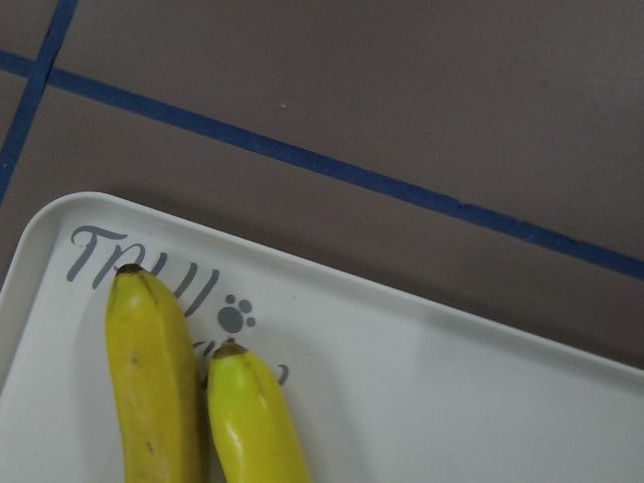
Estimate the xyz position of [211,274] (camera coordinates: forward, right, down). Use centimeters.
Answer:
(24.3, -5.7, 1.6)

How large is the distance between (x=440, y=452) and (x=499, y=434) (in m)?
0.03

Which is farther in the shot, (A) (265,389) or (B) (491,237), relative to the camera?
(B) (491,237)

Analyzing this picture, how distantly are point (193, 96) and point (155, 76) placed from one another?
23mm

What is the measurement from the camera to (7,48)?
0.25m

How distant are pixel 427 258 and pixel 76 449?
0.672ft

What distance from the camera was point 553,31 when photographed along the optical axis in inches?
10.09

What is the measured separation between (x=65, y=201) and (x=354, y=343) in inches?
6.37

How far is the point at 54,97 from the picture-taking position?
0.808ft

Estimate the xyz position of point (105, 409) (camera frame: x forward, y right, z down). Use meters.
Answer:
(0.238, -0.111, 0.084)

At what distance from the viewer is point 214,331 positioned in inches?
9.53

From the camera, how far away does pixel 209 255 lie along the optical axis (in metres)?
0.24

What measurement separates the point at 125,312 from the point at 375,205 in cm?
13.3

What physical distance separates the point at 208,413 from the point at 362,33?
212 mm

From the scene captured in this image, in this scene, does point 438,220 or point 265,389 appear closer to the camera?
point 265,389

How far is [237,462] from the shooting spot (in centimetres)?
20.3

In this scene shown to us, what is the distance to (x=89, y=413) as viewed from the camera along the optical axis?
238 mm

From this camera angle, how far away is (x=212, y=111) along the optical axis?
0.25 m

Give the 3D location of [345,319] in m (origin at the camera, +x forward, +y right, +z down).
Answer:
(0.244, 0.012, 0.039)

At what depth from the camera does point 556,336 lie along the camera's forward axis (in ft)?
0.82

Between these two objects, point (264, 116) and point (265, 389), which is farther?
point (264, 116)
